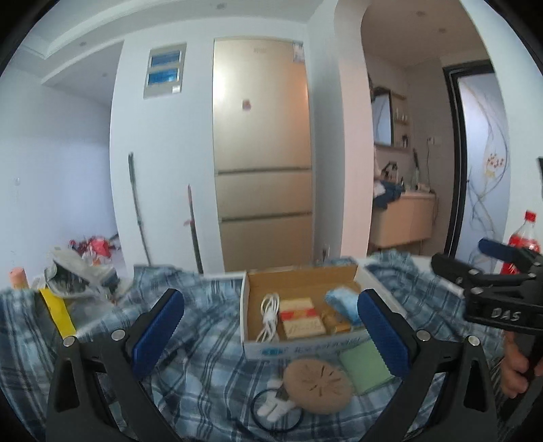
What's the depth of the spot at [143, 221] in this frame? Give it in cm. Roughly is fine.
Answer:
Close to 145 cm.
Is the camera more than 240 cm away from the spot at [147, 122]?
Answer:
no
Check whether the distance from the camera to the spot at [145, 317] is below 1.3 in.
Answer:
no
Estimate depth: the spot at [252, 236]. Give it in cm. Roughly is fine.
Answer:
Maybe 113 cm.
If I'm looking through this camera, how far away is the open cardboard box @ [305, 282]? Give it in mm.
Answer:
Close to 407 mm.
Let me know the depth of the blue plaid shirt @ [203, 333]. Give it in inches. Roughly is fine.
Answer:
11 in.
